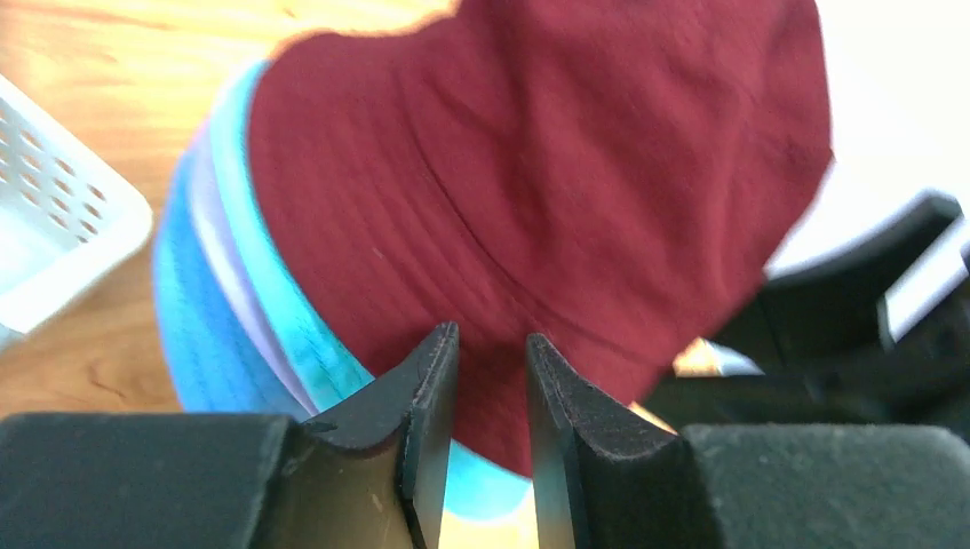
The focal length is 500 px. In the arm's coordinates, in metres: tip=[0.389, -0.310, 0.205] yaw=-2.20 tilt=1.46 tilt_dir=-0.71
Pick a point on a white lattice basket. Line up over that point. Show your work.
White lattice basket: at (76, 214)
Where the gripper would land: (491, 340)
Offset right in the image ≈ -0.130 m
Offset up in the image ≈ 0.075 m
Image right, in the arm's axes = (cos(yaw), sin(yaw)) = (cos(-2.20), sin(-2.20)) = (-0.589, -0.808)
Image up, in the arm's axes = (-sin(yaw), cos(yaw)) = (0.808, -0.589)
Move = offset right × image right + offset up × image up = -0.130 × (-0.589, -0.808) + 0.075 × (0.808, -0.589) = (0.137, 0.061) m
Goal = tip + move = (0.389, -0.310) + (0.137, 0.061) = (0.526, -0.249) m
Distance to move = √(0.137² + 0.061²) = 0.150 m
Lined up before moving (within 0.02 m)? 0.150 ≥ 0.02, so no
